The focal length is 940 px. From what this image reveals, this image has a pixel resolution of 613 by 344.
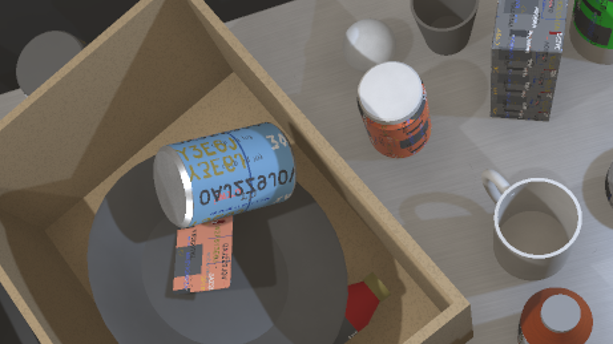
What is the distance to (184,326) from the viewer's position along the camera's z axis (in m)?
0.828

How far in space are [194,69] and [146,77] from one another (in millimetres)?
69

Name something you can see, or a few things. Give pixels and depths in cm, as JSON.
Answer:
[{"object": "jar", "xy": [394, 109], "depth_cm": 90.2}, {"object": "plate", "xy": [222, 324], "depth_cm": 84.2}]

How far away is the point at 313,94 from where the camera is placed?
104.9cm

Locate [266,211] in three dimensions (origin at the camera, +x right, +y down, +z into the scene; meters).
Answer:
(-0.038, 0.038, 0.908)

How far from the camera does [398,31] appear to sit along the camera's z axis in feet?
3.452

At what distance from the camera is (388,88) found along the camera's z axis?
0.909m

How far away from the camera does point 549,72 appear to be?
87.1 cm

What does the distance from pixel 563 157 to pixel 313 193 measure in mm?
254

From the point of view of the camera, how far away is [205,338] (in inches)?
32.67

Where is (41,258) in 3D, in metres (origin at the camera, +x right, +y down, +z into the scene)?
(-0.276, 0.090, 0.961)

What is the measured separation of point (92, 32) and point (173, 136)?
0.678 m

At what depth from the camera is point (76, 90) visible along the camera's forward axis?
2.927ft

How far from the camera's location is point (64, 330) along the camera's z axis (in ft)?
2.783
